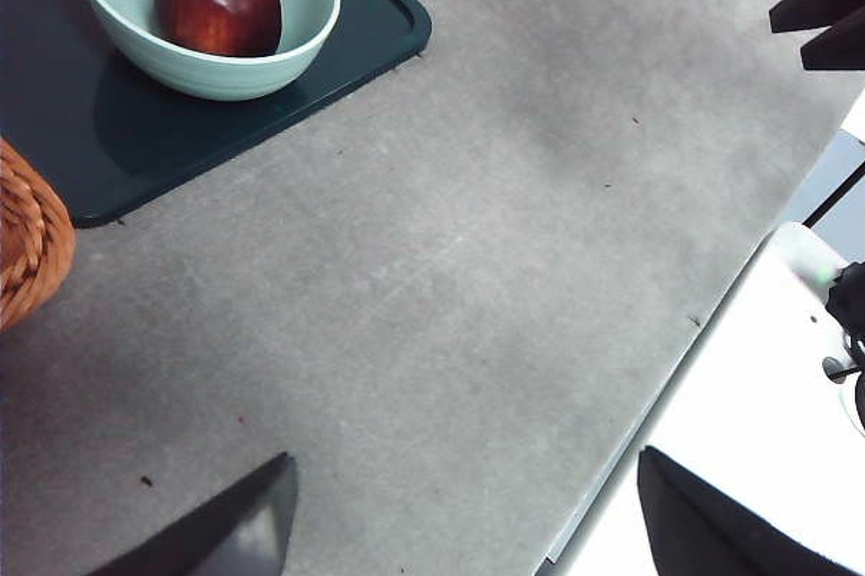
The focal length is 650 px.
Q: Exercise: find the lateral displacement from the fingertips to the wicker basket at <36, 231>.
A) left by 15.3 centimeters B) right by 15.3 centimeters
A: A
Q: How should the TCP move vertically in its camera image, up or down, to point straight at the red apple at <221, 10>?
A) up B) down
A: A
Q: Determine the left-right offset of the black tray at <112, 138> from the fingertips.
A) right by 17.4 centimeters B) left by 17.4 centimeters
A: B
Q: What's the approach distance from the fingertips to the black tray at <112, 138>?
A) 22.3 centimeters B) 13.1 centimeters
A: A
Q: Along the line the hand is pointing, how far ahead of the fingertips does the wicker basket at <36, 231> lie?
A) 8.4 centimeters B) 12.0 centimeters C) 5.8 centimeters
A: B
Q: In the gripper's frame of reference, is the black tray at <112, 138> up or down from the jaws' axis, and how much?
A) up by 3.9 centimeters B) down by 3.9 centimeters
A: A
